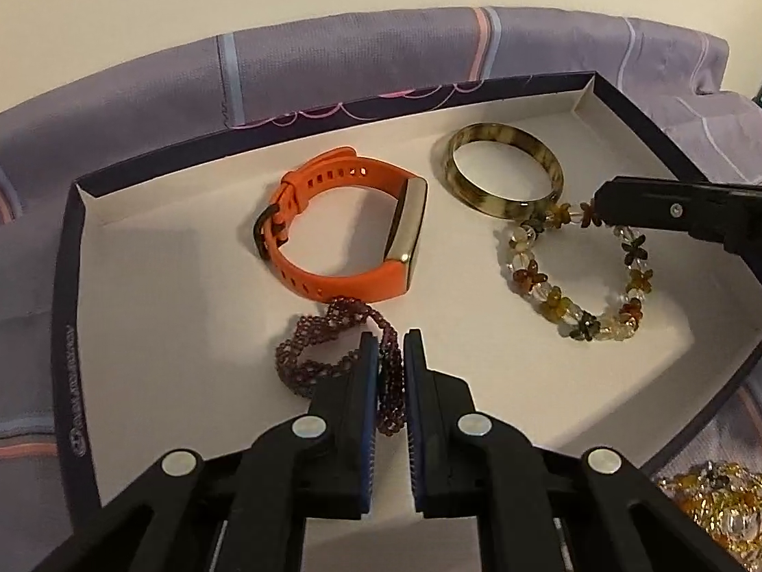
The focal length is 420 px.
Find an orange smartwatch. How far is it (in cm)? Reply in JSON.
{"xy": [339, 167], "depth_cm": 17.9}
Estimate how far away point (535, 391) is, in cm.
13.7
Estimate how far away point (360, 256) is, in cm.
16.6
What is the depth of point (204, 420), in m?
0.121
